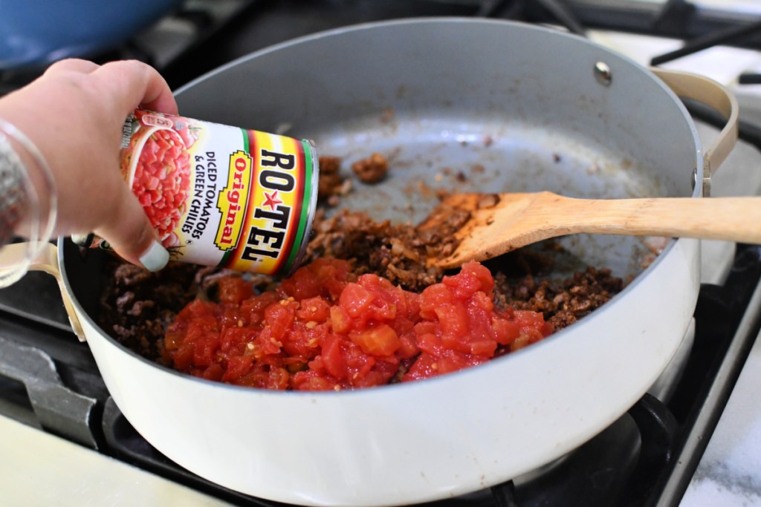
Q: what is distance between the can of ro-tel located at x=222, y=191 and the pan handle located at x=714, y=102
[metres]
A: 0.218
